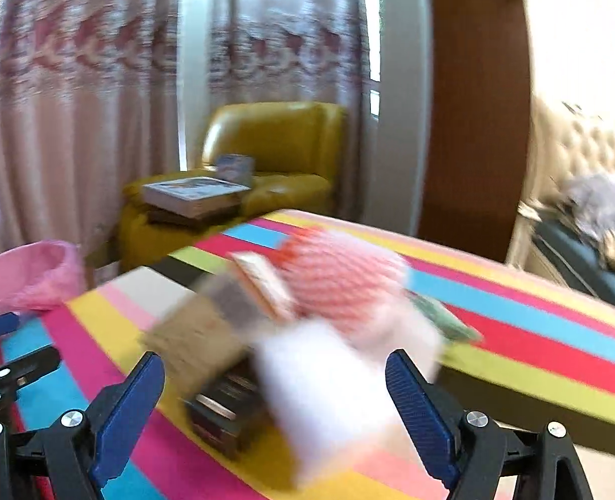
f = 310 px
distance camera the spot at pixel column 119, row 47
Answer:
It's about 107.8cm away.
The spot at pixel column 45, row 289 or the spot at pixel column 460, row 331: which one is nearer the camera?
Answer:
The spot at pixel column 460, row 331 is the nearer one.
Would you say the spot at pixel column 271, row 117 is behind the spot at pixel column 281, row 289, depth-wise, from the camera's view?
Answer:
yes
